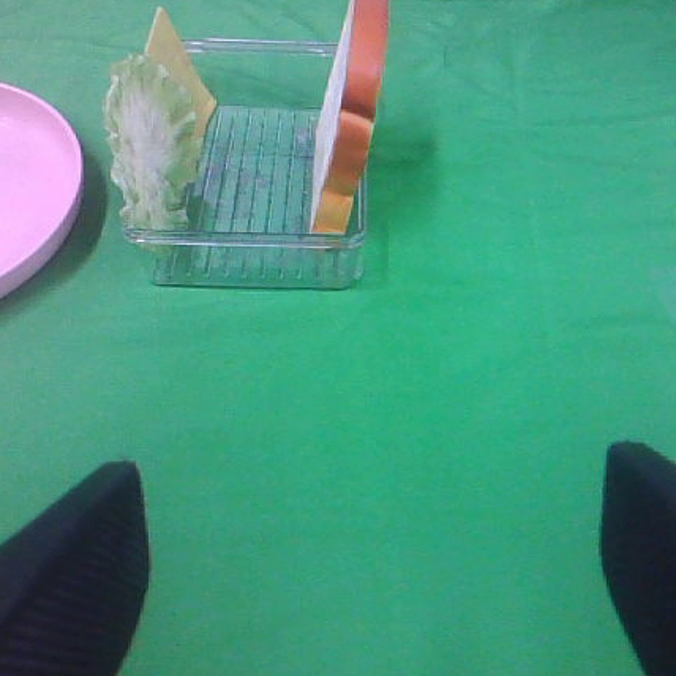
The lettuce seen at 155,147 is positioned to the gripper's left.
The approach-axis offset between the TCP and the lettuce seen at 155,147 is 14in.
